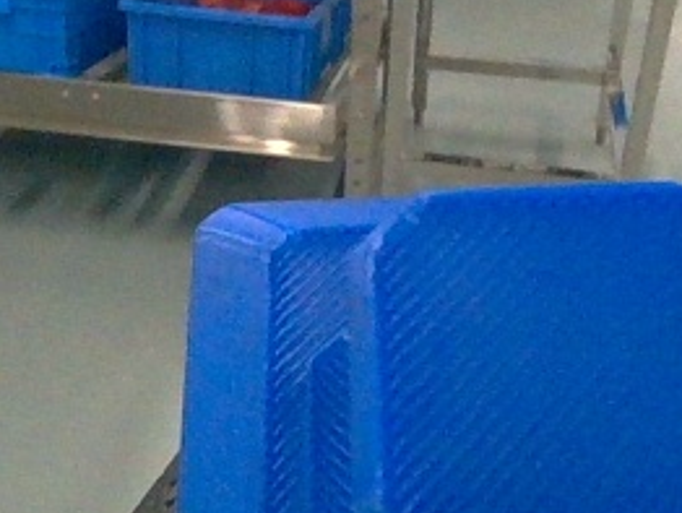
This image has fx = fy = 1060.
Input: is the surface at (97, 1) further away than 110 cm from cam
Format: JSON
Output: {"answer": true}
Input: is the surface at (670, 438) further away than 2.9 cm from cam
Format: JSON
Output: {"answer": true}
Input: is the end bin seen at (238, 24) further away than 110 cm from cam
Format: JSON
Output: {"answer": true}
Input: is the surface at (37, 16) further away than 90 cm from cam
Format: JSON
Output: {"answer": true}
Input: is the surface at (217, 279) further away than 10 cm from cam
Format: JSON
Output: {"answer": false}
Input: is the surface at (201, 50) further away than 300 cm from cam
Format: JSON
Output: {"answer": false}
